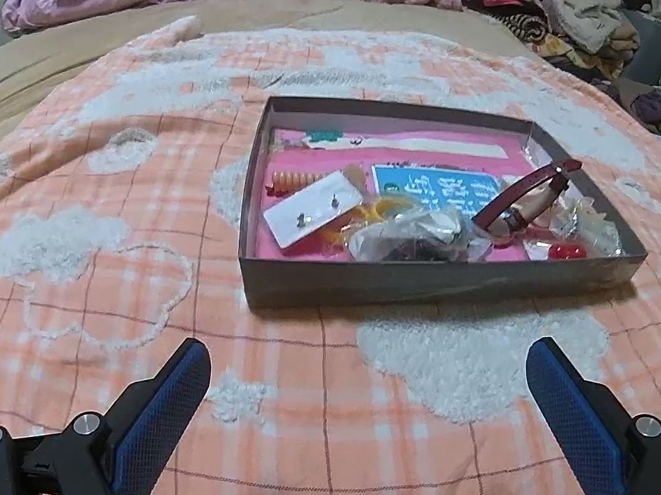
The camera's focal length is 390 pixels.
(1) With pixel x increasing to the right, is the blue card @ (433, 188)'s x-coordinate minus the image centre's x negative or positive?
Solution: positive
(2) If this photo were placed immediately to the right of another photo, would the blue card @ (433, 188) be closer to the join than to this photo's outer edge?
Solution: no
(3) Pulling the shallow grey box @ (430, 280) to centre it in the picture: is the trailing edge its left or right side?
Solution: right
